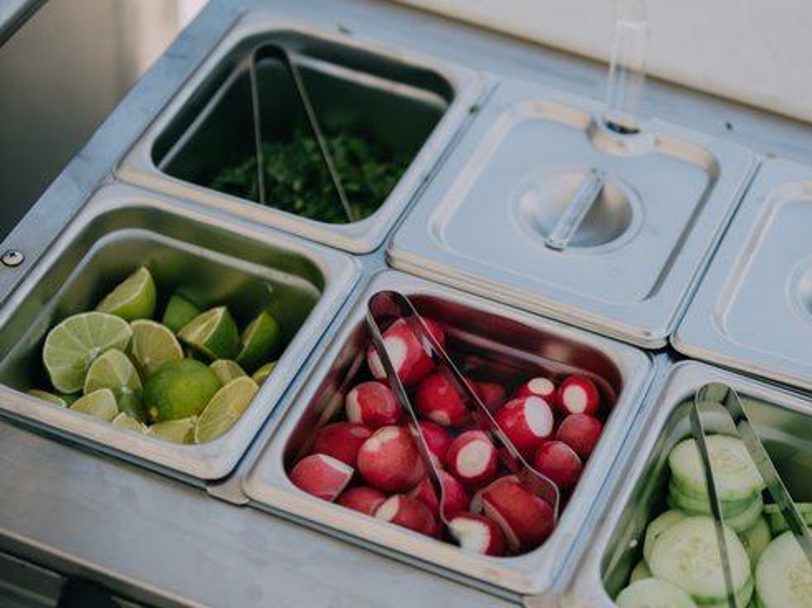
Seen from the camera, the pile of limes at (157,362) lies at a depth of 1.088 m.
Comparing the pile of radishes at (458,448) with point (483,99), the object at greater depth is point (483,99).
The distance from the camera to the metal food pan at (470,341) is 1.088 m.
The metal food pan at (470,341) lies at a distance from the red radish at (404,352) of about 0.051 m.
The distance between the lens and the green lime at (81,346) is 1.068 m.
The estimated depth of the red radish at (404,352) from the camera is 1.051 m.
